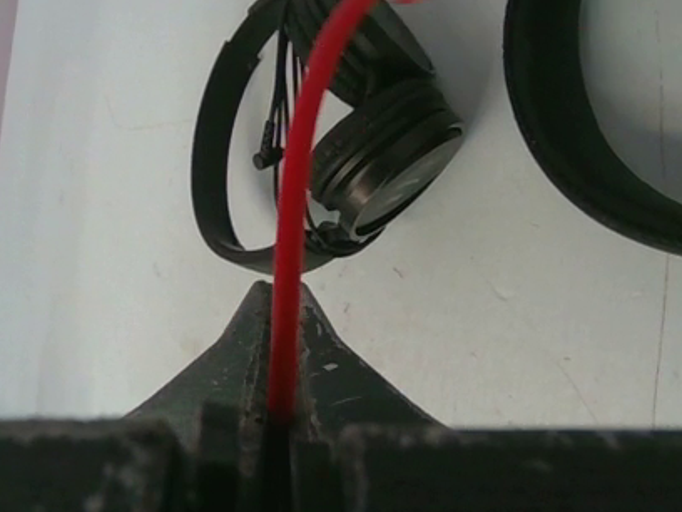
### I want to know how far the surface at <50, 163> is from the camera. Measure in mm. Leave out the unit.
625

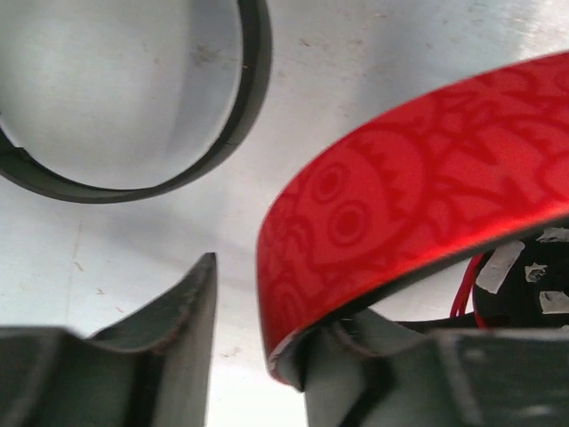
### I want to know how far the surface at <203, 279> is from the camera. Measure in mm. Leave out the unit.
109

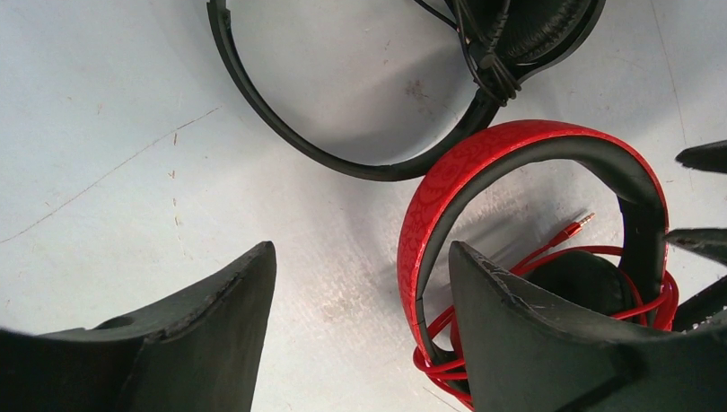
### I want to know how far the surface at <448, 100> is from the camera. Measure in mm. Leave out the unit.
235

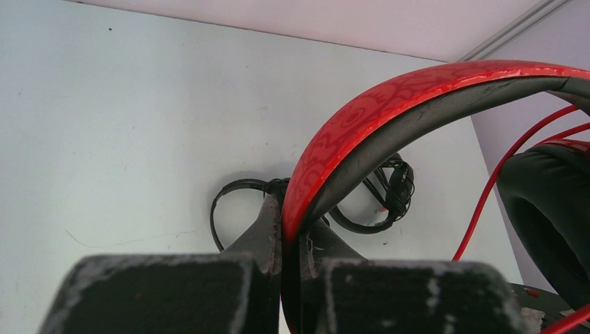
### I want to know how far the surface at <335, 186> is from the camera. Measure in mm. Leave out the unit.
97

